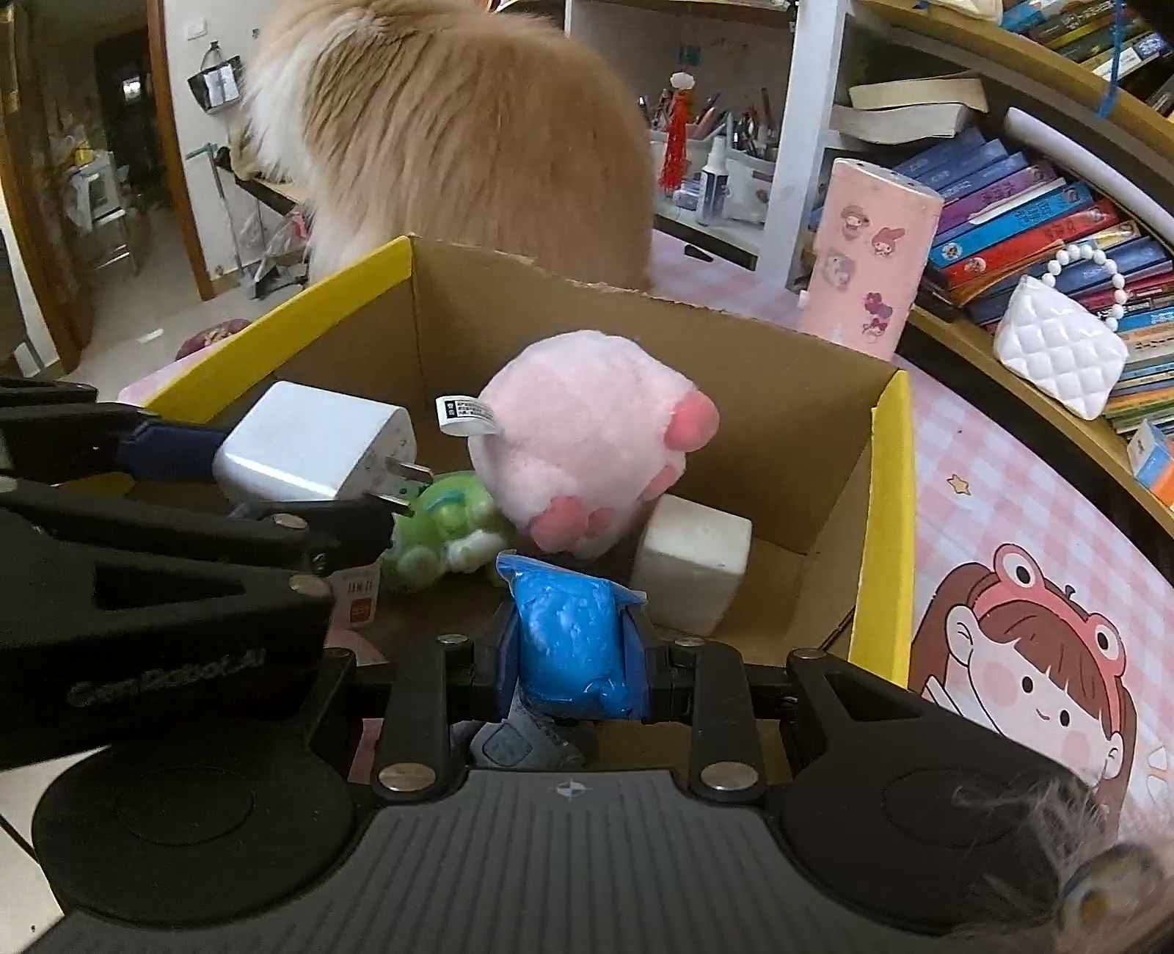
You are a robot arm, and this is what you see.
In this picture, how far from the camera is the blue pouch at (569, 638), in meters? Roughly 0.128m.
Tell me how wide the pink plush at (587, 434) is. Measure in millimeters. Roughly 77mm.
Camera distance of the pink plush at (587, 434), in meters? Roughly 0.180m.
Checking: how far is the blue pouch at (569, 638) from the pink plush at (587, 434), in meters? Roughly 0.075m.
